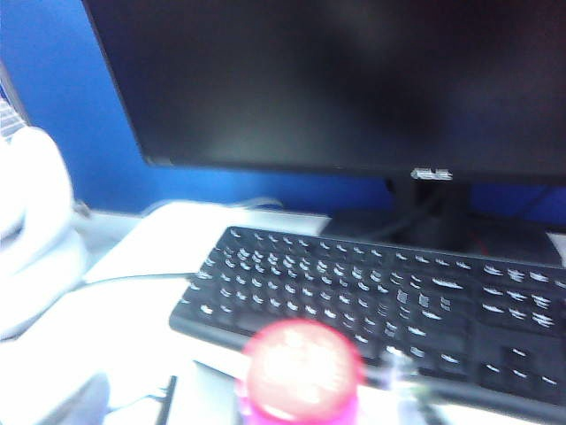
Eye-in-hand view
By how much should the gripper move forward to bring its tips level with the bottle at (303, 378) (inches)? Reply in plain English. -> Along the gripper's pointing direction, the bottle at (303, 378) lies ahead of the fingertips by 0.2 inches.
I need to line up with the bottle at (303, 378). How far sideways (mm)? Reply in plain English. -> Measured left/right from the fingertips, the bottle at (303, 378) sits 13 millimeters to the right.
